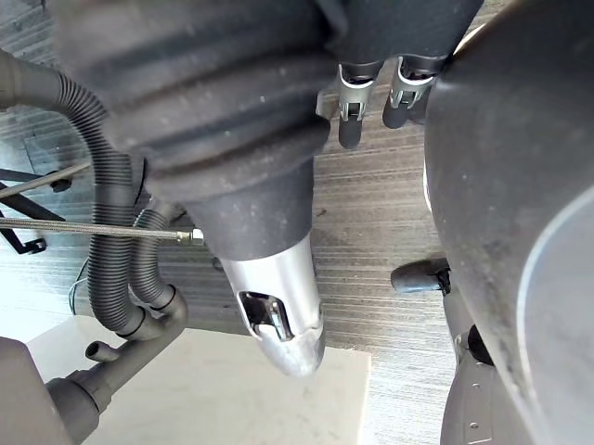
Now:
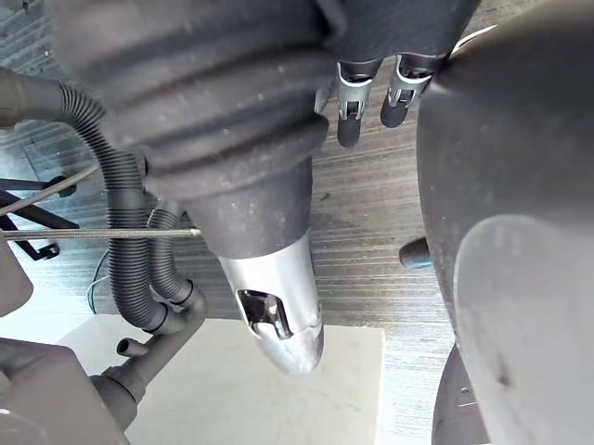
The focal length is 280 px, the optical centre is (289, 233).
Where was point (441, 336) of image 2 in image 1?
[428, 365]
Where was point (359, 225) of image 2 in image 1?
[353, 244]
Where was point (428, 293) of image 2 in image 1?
[417, 319]
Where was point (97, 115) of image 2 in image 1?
[95, 108]
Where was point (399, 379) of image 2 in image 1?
[383, 408]
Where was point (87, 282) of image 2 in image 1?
[71, 281]
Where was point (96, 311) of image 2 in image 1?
[76, 312]
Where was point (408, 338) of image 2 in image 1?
[395, 365]
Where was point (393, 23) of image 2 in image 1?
on the gripper
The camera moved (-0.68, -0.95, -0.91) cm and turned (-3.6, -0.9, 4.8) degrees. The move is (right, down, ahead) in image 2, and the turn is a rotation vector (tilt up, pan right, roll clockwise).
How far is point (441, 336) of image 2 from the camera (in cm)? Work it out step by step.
In image 1: (428, 365)
Lens distortion: small
With the camera's turn undone = (428, 365) rotated by (3.6, 0.9, -4.8) degrees = (440, 333)
Disparity in y = 333 − 336 = -3 px, too small to triangulate
Depth ≈ 69.6 cm
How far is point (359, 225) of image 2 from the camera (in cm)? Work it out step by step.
In image 1: (353, 244)
Lens distortion: small
With the camera's turn undone = (353, 244) rotated by (3.6, 0.9, -4.8) degrees = (358, 221)
Disparity in y = 221 − 225 = -4 px, too small to triangulate
Depth ≈ 64.8 cm
